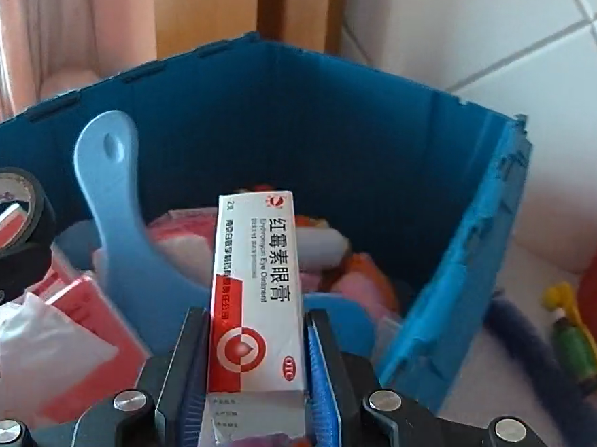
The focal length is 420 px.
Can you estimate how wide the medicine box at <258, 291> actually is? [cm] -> 2.5 cm
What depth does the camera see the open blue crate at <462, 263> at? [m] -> 0.214 m
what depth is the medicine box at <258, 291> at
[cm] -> 11.7 cm
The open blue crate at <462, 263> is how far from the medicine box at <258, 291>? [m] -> 0.149 m
